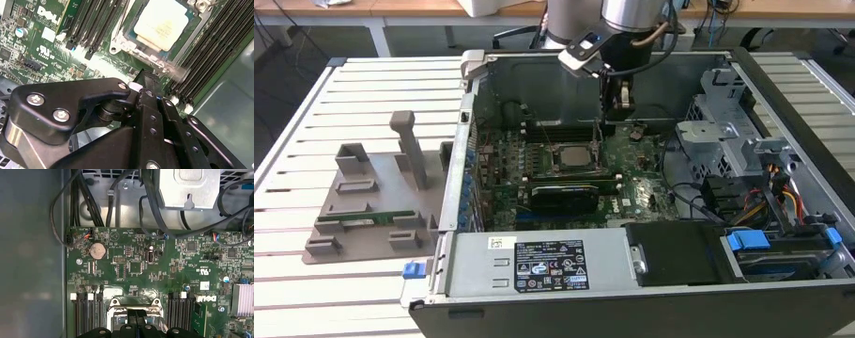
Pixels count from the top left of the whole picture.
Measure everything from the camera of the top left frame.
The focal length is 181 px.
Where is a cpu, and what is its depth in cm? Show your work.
Pixel: (162, 21)
Opposite edges: (147, 45), (175, 0)
Size in pixels = √((175 - 147)² + (45 - 0)²) = 53 px
Physical size ≈ 4.9 cm
Depth = focal length · physical size / size in pixels = 181 · 4.9 / 53 = 16.7 cm
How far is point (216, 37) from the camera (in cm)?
18.8
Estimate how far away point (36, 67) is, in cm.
20.2
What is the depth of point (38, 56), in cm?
20.2
